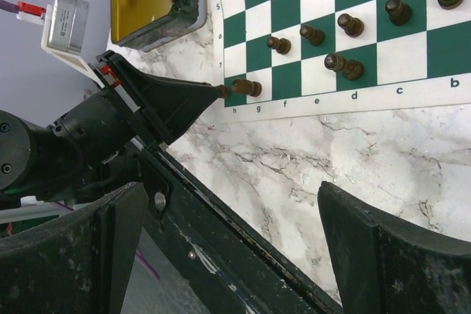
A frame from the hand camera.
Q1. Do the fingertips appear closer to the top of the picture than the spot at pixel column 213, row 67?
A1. no

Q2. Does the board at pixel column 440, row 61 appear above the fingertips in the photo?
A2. yes

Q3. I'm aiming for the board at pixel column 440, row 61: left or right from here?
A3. right

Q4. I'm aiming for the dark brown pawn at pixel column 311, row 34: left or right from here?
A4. right

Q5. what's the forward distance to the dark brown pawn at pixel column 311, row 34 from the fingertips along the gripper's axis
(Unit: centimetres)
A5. 18 centimetres

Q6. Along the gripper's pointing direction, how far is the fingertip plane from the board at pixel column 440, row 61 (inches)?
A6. 4 inches

